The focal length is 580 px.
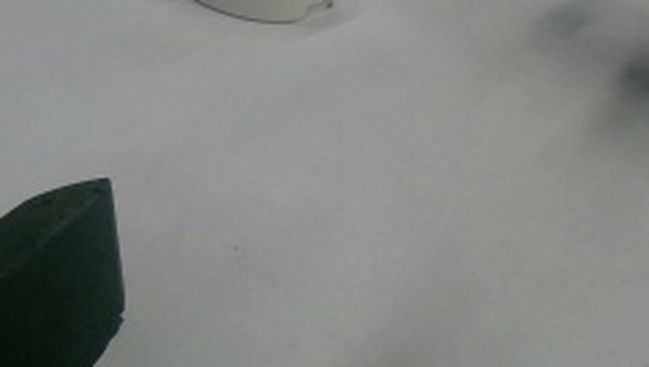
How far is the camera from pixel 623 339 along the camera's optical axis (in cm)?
21.2

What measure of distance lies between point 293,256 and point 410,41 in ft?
0.55

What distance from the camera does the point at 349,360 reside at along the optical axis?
180 mm

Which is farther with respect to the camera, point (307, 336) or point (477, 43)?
point (477, 43)

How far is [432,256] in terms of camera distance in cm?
21.7

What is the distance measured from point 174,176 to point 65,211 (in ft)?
0.46

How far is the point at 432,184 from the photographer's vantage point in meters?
0.24

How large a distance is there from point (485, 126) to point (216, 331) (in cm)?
17.0

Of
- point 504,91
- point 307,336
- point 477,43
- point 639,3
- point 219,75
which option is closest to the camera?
point 307,336

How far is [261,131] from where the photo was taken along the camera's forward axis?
242 mm

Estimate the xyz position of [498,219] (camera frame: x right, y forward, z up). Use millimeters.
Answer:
(73, 239, -15)

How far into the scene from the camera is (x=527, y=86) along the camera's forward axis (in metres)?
0.32

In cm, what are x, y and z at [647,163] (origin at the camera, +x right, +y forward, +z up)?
(17.0, 29.5, 1.0)

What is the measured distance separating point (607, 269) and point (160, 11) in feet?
0.77

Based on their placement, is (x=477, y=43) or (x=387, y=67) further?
(x=477, y=43)

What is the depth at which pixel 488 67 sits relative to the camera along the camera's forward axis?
321 mm

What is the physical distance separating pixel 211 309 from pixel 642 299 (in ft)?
0.55

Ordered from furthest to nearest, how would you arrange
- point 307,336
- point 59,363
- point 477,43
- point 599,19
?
point 599,19, point 477,43, point 307,336, point 59,363

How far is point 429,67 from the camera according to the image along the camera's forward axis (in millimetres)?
306

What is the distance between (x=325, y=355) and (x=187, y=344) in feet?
0.14

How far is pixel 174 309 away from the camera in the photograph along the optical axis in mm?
178

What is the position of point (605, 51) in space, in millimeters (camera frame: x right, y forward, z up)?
(186, 371, 87)

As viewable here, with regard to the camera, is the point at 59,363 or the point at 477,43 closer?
the point at 59,363
